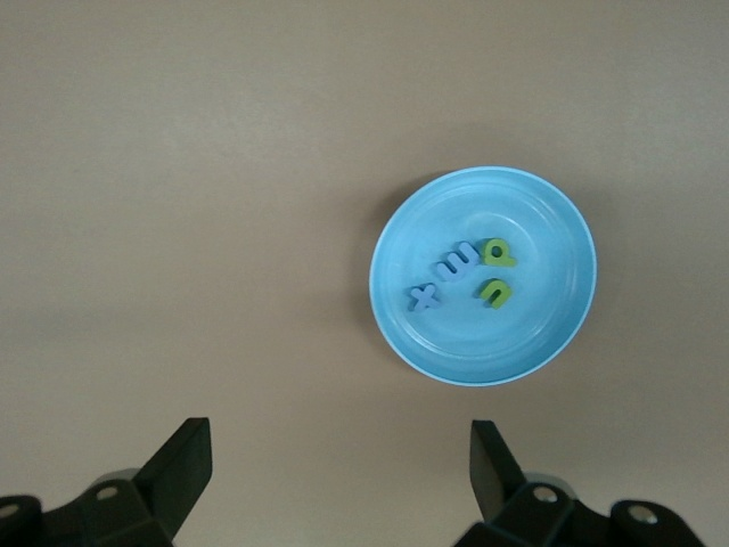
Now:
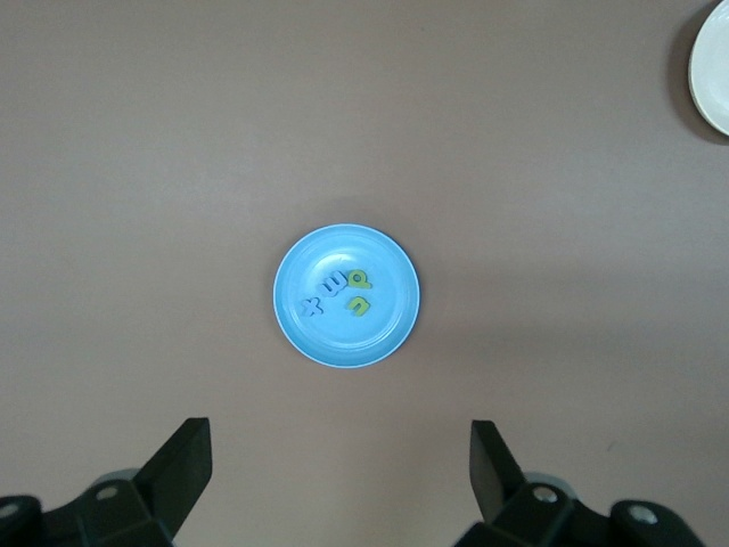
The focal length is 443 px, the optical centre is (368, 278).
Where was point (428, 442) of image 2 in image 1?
[582, 477]
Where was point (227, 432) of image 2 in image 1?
[299, 473]
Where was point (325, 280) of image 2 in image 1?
[446, 257]
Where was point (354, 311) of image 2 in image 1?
[489, 301]
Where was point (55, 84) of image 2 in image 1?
out of view
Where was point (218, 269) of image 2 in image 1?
[276, 244]
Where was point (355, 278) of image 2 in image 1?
[494, 252]
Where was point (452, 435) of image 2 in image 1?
[617, 467]
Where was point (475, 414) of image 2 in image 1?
[652, 438]
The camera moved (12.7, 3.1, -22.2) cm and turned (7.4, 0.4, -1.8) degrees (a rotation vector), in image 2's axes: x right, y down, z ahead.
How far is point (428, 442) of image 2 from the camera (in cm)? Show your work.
In image 1: (582, 477)
Lens distortion: small
Corrected for the turn = (582, 477) rotated by (-7.4, -0.4, 1.8) degrees = (586, 557)
Parallax in x = 586 − 428 = 158 px
Pixels from centre = 586 − 368 = 218 px
Depth = (focal length × move right − pixels from centre × move ahead) / parallax = (443 × 12.7 − 218 × (-22.2)) / 158 = (5626.1 − (-4839.6)) / 158 = 10465.7 / 158 = 66.2 cm
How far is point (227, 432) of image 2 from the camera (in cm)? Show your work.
In image 1: (299, 473)
Lens distortion: small
Corrected for the turn = (299, 473) rotated by (-7.4, -0.4, 1.8) degrees = (283, 544)
Parallax in y = 544 − 432 = 112 px
Pixels from centre = 544 − 278 = 266 px
Depth = (focal length × move down − pixels from centre × move ahead) / parallax = (443 × 3.1 − 266 × (-22.2)) / 112 = (1373.3 − (-5905.2)) / 112 = 7278.5 / 112 = 65.0 cm
